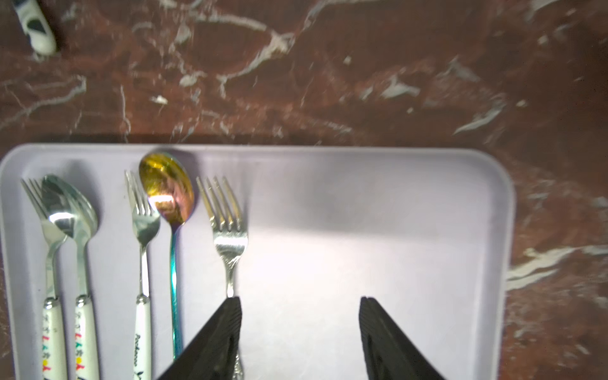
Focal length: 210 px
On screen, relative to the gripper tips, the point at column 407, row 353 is lower.
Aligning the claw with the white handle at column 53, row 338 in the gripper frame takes 20.6 cm to the left and 9.7 cm down.
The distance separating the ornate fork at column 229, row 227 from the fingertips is 9.4 cm.
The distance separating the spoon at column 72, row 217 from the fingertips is 19.1 cm.
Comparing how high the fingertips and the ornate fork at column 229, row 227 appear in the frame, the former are lower.
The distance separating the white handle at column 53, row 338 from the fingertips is 23.1 cm.
